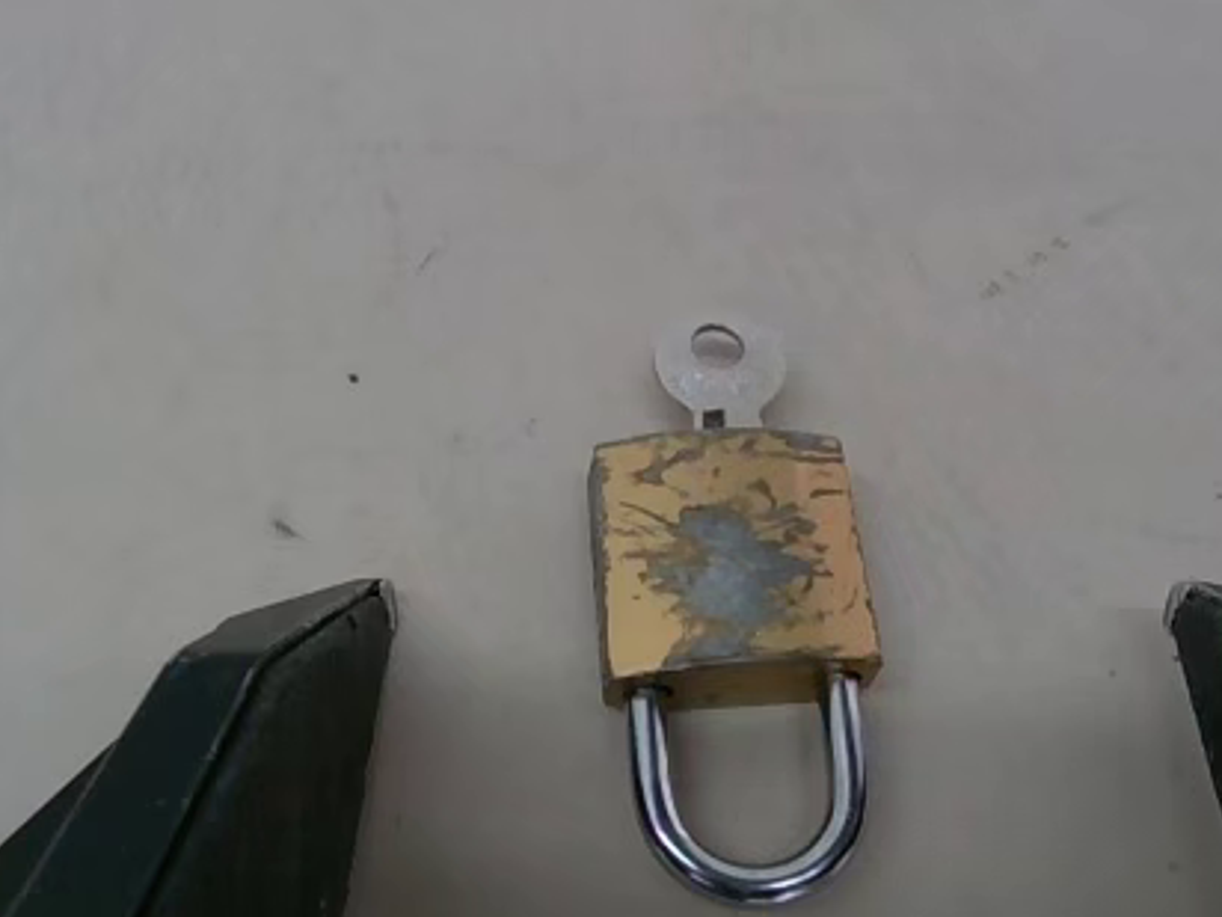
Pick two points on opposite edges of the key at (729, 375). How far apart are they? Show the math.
Real span ≈ 1.2 cm
Edge pixels: (659, 375), (784, 375)
Apparent span = 784 - 659 = 125 px
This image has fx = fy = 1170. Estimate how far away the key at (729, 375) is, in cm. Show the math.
Depth = focal length · real span / apparent span = 1170 · 1.2 / 125 = 11.2 cm
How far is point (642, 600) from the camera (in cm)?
9.6
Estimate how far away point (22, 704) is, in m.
0.095
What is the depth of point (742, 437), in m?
0.105
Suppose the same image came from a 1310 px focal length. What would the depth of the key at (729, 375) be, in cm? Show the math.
Depth = focal length · real span / apparent span = 1310 · 1.2 / 125 = 12.6 cm
